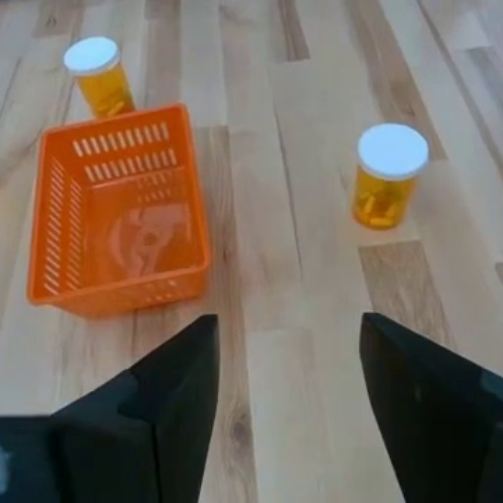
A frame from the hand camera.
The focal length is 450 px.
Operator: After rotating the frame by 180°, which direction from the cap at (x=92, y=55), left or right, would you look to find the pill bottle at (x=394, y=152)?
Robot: Left.
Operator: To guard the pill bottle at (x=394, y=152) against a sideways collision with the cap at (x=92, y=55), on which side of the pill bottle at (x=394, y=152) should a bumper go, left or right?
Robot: Left.
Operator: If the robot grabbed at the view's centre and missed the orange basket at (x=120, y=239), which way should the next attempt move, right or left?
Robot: Left.
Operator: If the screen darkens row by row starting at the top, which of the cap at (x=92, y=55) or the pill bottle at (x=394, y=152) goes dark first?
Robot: The cap.
